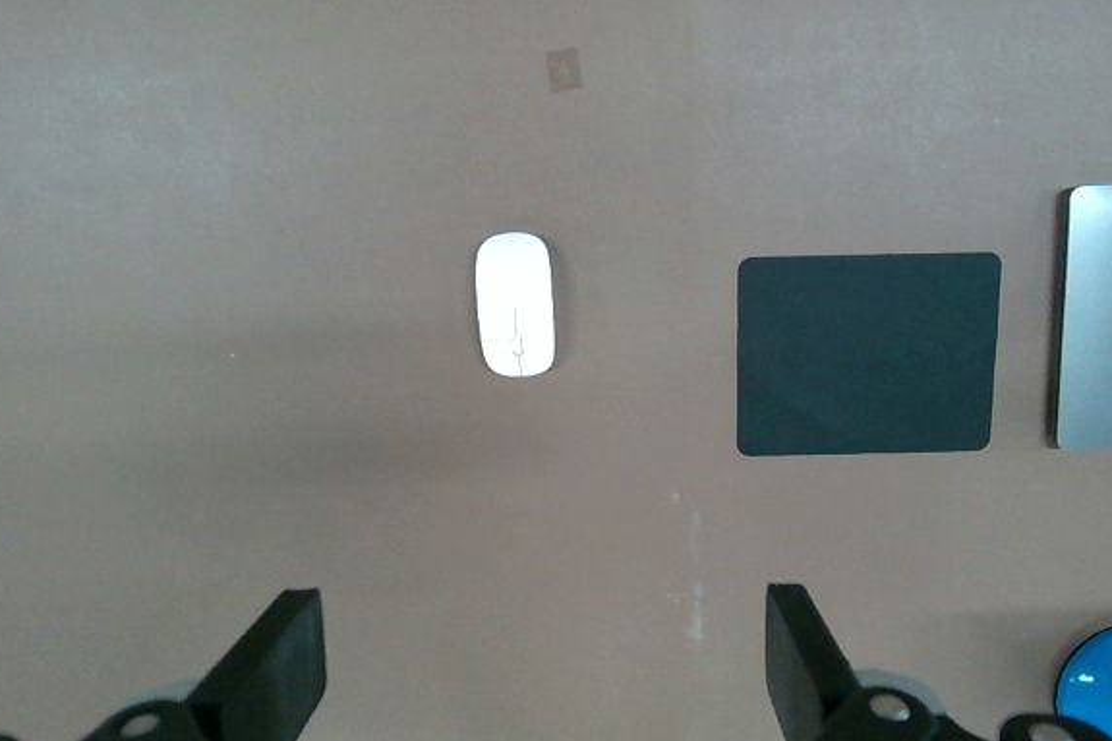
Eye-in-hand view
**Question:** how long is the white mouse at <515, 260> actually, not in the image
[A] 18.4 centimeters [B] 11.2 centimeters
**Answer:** B

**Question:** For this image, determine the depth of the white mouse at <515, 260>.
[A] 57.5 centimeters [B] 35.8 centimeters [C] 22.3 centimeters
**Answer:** A

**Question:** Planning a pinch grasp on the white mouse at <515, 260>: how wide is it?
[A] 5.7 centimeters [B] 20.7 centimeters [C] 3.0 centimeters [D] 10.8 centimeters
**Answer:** A

